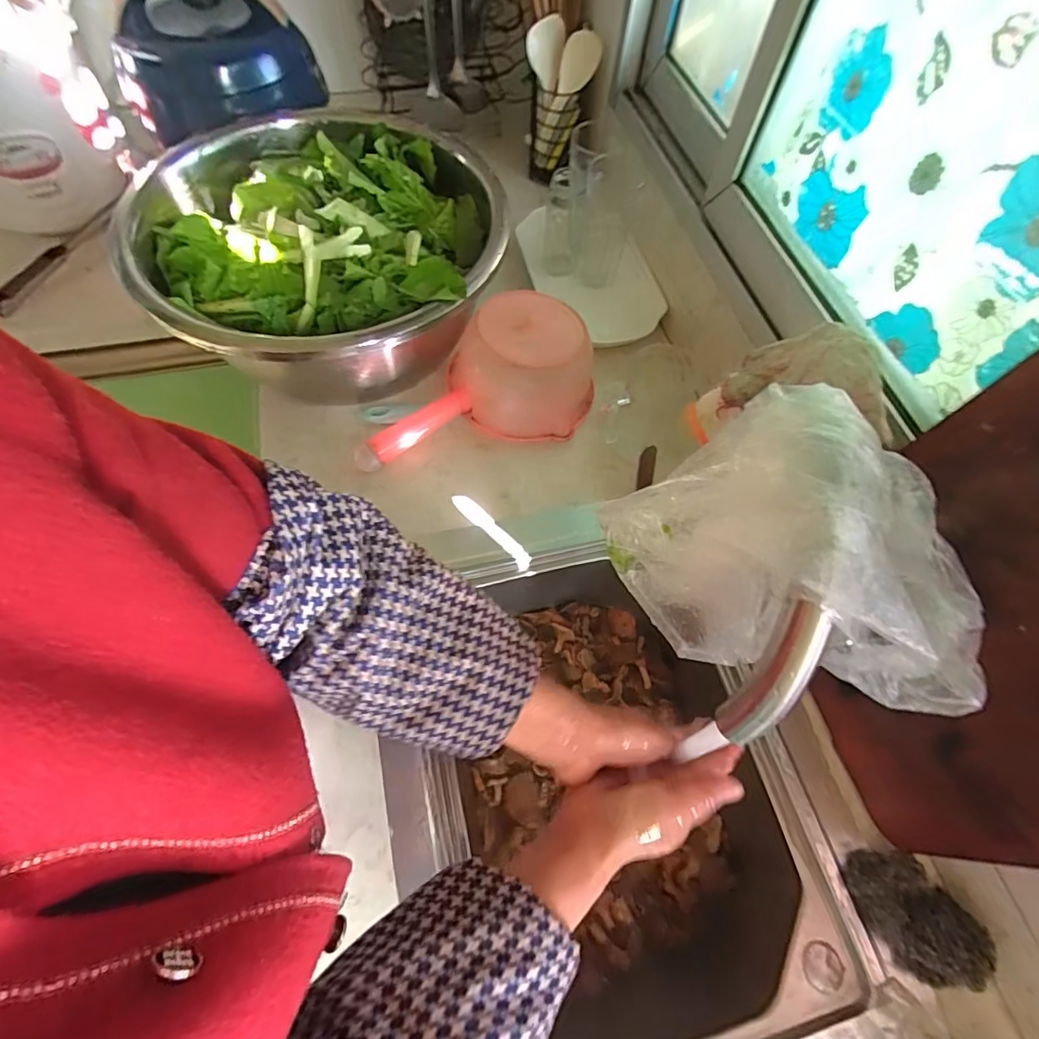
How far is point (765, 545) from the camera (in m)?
0.23
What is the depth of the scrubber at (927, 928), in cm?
42.7
